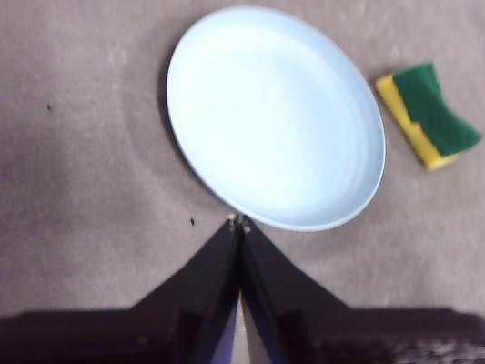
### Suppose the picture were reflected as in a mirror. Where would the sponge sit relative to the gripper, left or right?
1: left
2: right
1

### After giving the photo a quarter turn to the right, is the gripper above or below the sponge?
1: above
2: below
1

